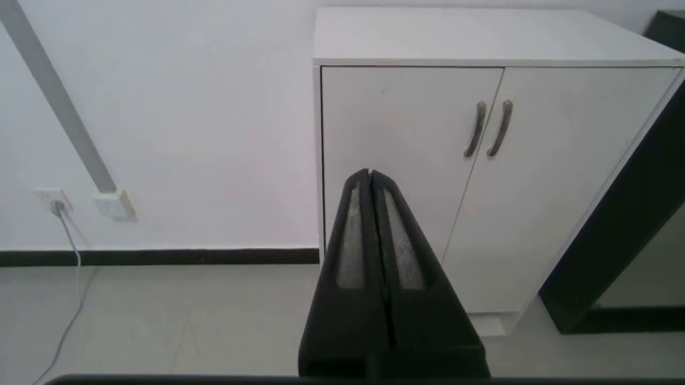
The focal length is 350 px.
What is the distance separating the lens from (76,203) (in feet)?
3.001

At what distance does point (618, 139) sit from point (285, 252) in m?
0.827

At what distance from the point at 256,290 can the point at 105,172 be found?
0.493 m

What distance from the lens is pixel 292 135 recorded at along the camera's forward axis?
0.798 meters

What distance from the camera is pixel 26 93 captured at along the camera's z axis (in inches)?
28.36

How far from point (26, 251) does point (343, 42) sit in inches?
44.93

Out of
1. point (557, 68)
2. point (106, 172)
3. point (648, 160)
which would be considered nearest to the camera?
point (557, 68)

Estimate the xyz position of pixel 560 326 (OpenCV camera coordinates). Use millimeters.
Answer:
(575, 344, 911)

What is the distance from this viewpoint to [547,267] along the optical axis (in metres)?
0.719

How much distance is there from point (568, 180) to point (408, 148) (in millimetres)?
284

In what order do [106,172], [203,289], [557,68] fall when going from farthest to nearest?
[203,289], [106,172], [557,68]

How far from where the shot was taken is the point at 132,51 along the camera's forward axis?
26.43 inches

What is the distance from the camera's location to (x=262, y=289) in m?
1.021

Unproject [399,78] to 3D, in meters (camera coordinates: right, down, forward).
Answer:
(0.075, -0.149, 0.446)

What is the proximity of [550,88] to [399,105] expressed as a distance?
20.4 cm

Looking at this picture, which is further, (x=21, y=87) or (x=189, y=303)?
(x=189, y=303)

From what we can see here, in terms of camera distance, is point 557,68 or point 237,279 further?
point 237,279

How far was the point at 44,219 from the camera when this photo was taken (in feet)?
3.117

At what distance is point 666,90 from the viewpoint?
47.7 cm

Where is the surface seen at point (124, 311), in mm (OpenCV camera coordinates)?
(-600, 324, 970)

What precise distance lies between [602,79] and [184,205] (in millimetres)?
911

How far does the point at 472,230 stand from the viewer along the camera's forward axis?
25.43 inches
